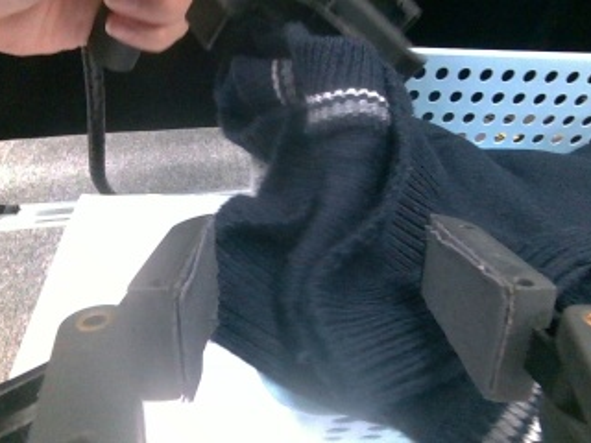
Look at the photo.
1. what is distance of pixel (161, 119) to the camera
Roughly 119.8 centimetres
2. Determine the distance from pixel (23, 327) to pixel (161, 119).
Roughly 66.8 centimetres
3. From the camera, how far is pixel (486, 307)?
Roughly 7.4 centimetres
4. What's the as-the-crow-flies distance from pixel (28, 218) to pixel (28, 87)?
Roughly 37.4 centimetres
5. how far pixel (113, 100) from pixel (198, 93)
Roughly 24.4 centimetres
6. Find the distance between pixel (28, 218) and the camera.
Roughly 113.1 centimetres
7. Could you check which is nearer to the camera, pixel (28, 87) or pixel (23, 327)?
Pixel (23, 327)
